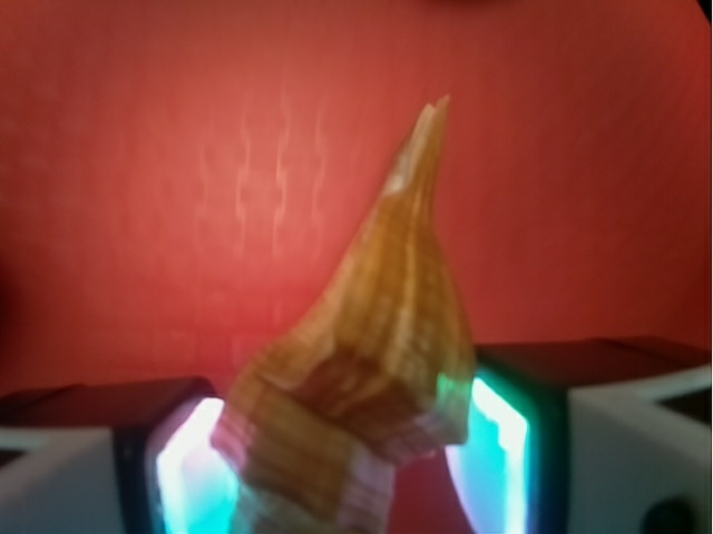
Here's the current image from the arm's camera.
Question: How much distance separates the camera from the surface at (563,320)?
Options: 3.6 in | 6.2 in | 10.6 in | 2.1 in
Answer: 3.6 in

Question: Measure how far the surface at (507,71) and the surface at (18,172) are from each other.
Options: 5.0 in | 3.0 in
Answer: 5.0 in

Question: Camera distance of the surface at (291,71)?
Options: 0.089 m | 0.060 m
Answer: 0.089 m

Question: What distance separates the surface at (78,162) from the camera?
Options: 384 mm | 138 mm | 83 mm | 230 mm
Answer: 83 mm

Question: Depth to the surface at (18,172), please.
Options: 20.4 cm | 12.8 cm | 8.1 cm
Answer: 8.1 cm

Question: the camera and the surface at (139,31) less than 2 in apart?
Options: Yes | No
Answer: No

